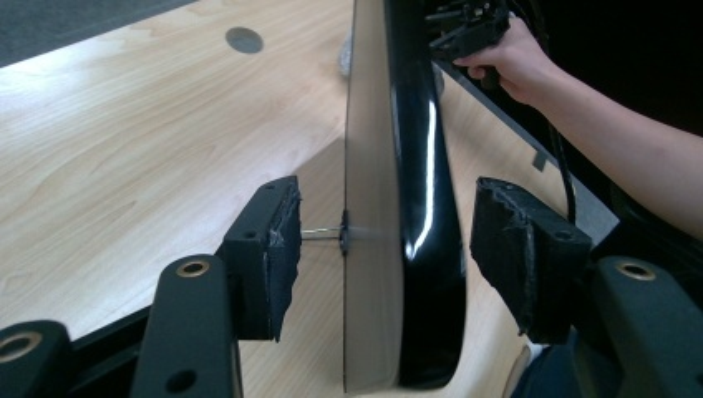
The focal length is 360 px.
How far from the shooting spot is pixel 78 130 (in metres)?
0.345

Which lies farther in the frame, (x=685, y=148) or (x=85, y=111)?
(x=685, y=148)

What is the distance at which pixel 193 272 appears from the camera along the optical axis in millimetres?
69

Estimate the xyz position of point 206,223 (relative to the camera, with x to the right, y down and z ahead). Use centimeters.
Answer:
(-14.0, 2.3, 34.8)

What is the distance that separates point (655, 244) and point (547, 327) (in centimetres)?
48.9

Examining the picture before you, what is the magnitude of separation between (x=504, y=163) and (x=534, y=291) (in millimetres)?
524

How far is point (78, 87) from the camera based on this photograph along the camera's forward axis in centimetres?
36.4

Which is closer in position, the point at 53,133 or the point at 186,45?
the point at 53,133

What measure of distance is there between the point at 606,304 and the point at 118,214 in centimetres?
36.4

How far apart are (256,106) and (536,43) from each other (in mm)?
349

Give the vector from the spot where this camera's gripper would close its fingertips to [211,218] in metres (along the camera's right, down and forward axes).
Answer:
(-0.147, 0.017, 0.240)

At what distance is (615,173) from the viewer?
42.4cm

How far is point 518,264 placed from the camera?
82 millimetres

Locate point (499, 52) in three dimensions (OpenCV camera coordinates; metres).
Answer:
(0.177, -0.175, 0.427)

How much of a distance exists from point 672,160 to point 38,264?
61.3cm

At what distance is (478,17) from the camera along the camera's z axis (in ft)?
1.349

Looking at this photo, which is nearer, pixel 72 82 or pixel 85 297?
pixel 85 297

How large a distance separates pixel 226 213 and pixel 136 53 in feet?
0.725

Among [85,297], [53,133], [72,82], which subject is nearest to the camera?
[85,297]

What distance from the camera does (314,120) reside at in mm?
457

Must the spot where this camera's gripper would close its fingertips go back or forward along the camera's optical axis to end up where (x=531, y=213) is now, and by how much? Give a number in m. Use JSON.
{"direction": "back", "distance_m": 0.030}

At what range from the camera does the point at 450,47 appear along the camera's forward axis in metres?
0.414

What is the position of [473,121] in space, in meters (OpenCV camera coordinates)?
(0.195, -0.123, 0.575)

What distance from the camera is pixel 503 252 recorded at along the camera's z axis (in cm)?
8.9

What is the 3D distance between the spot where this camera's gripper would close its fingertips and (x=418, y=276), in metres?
0.049

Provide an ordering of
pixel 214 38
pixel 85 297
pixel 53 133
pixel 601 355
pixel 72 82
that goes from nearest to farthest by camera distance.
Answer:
pixel 601 355 < pixel 85 297 < pixel 53 133 < pixel 72 82 < pixel 214 38

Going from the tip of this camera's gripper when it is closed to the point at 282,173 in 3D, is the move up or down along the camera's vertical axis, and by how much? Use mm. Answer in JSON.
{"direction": "up", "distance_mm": 31}
